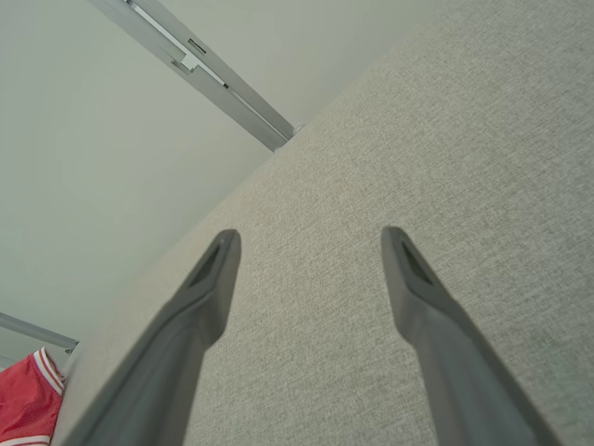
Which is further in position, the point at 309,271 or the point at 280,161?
the point at 280,161

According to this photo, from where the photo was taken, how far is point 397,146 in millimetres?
253

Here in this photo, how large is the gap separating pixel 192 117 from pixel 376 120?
0.534 metres

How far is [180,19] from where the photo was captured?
0.612m

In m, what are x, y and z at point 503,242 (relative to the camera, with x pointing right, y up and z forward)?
(0.096, -0.009, 0.164)

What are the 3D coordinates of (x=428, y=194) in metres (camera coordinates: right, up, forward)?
(0.078, 0.017, 0.209)

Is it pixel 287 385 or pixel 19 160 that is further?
pixel 19 160

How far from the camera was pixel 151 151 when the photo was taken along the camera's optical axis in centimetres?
76.6

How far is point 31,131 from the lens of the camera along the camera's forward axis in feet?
2.352

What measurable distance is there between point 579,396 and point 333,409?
106mm

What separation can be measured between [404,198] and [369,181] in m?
0.040

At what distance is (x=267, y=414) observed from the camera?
8.35 inches

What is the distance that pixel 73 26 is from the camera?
0.601m

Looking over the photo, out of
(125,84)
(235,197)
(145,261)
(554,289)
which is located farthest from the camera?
(145,261)

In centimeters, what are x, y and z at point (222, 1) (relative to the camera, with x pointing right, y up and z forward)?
(-12.9, 38.5, 59.9)

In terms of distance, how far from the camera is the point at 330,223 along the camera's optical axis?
26.0 centimetres

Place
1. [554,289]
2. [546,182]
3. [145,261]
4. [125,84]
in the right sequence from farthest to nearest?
[145,261] → [125,84] → [546,182] → [554,289]

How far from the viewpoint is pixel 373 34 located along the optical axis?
0.647m

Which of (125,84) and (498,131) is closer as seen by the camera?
(498,131)

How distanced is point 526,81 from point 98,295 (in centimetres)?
115.2

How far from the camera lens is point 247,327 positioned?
0.265 meters

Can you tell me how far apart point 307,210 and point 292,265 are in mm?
51

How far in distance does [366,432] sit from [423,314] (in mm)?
117
